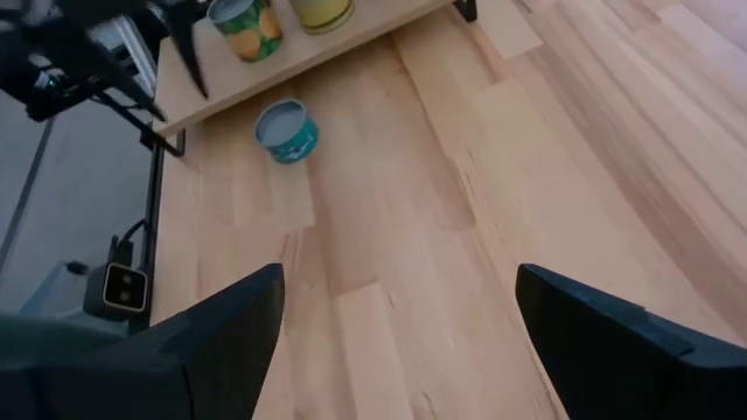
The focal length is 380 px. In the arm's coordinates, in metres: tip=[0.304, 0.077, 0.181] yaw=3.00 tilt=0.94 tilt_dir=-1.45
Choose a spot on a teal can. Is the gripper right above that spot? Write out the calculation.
Teal can: at (286, 132)
Going straight down, the gripper lands at: (475, 370)
Offset right in the picture ≈ -0.160 m
Offset up in the picture ≈ 0.240 m
Picture right, in the arm's axes = (cos(yaw), sin(yaw)) = (cos(3.00), sin(3.00)) = (-0.990, 0.141)
Picture up, in the arm's axes = (-sin(yaw), cos(yaw)) = (-0.141, -0.990)
Move = offset right × picture right + offset up × picture up = -0.160 × (-0.990, 0.141) + 0.240 × (-0.141, -0.990) = (0.125, -0.260) m
New position = tip + move = (0.304, 0.077) + (0.125, -0.260) = (0.429, -0.183) m
Distance to move = √(0.125² + (-0.260)²) = 0.288 m
Lined up (within 0.02 m)? 0.288 ≥ 0.02, so no
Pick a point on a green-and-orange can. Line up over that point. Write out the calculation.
Green-and-orange can: at (245, 19)
Going straight down, the gripper lands at: (475, 370)
Offset right in the picture ≈ -0.190 m
Offset up in the picture ≈ 0.359 m
Picture right, in the arm's axes = (cos(yaw), sin(yaw)) = (cos(3.00), sin(3.00)) = (-0.990, 0.141)
Picture up, in the arm's axes = (-sin(yaw), cos(yaw)) = (-0.141, -0.990)
Move = offset right × picture right + offset up × picture up = -0.190 × (-0.990, 0.141) + 0.359 × (-0.141, -0.990) = (0.137, -0.382) m
New position = tip + move = (0.304, 0.077) + (0.137, -0.382) = (0.441, -0.305) m
Distance to move = √(0.137² + (-0.382)²) = 0.406 m
Lined up already (within 0.02 m)? 0.406 ≥ 0.02, so no
